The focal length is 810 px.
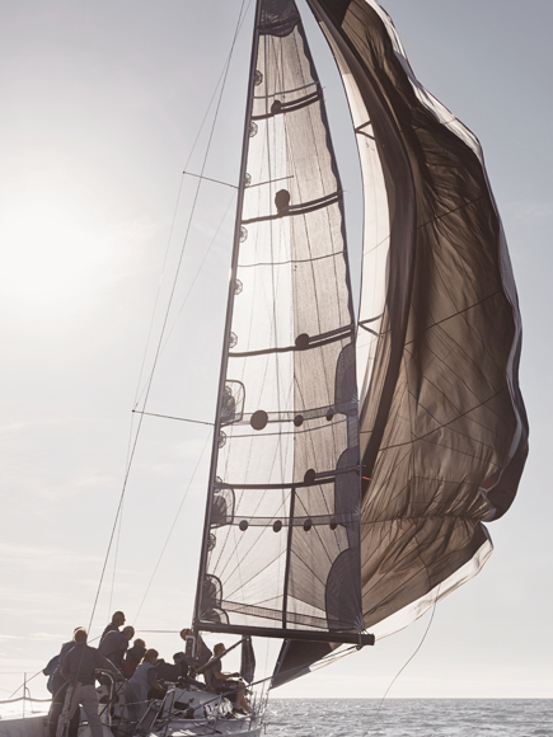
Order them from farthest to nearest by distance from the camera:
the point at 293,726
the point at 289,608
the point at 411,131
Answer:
the point at 293,726 → the point at 411,131 → the point at 289,608

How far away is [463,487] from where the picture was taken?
12087mm

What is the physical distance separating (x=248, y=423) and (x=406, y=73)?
581cm

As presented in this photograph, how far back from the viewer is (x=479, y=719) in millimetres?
35529

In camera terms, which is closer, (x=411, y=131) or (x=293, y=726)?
(x=411, y=131)

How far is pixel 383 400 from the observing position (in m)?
13.0

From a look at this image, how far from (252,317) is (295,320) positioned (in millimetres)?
675

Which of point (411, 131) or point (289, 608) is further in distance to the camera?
point (411, 131)

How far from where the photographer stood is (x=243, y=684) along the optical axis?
11464 millimetres

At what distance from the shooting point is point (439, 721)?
112 feet

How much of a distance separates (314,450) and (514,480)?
2.91 metres

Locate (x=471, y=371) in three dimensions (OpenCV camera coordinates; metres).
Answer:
(2.92, 0.05, 12.13)

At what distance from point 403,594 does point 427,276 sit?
4.93 metres

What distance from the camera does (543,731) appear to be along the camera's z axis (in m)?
26.3

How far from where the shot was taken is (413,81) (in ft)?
40.3

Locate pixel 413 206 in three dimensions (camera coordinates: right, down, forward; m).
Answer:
(2.22, -2.62, 13.07)

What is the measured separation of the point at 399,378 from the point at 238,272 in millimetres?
3068

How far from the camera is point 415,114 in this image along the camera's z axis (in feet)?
42.1

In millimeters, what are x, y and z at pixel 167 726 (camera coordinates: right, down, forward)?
(-1232, 4033, 9097)

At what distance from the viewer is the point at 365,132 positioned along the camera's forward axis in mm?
13902

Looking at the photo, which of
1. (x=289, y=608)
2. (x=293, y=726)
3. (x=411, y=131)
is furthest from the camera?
(x=293, y=726)

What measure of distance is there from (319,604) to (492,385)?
13.3 ft
